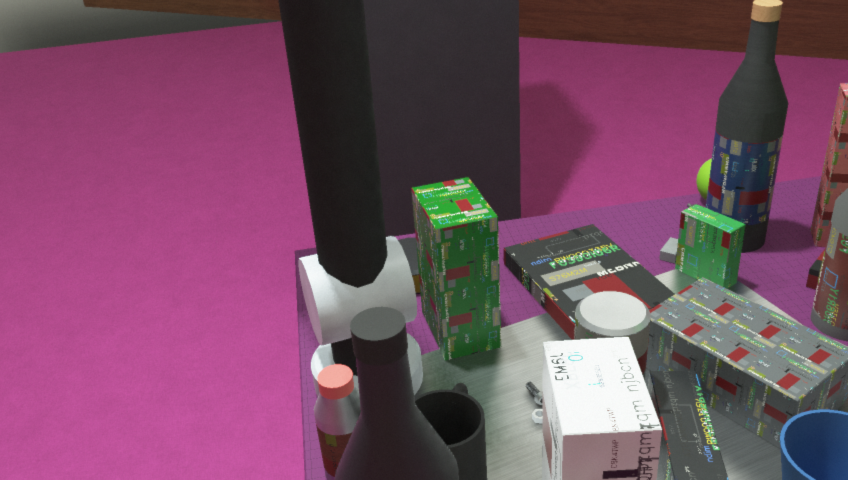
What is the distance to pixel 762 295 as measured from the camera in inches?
37.03

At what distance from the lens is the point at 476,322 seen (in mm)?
863

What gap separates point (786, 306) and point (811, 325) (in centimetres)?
3.9

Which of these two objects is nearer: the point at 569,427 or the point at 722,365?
the point at 569,427

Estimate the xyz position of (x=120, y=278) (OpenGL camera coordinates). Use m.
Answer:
(-0.954, -0.121, -2.566)

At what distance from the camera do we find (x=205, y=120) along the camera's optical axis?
365.9cm

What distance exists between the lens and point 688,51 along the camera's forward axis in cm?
399.4

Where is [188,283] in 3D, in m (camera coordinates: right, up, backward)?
(-0.725, -0.134, -2.513)

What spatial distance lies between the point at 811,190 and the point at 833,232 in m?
0.342

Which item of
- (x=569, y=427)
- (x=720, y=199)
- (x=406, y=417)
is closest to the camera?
(x=406, y=417)

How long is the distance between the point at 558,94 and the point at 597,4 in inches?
30.37

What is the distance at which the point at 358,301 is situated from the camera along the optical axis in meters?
0.755

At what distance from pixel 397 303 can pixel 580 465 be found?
0.269 meters

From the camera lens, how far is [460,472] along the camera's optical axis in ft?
2.207

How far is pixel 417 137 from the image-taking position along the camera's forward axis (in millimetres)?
2201

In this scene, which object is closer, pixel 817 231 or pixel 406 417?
pixel 406 417

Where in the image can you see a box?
(747, 357)

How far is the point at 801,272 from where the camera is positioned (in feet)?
3.196

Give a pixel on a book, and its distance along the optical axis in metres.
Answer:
(579, 272), 0.961 metres
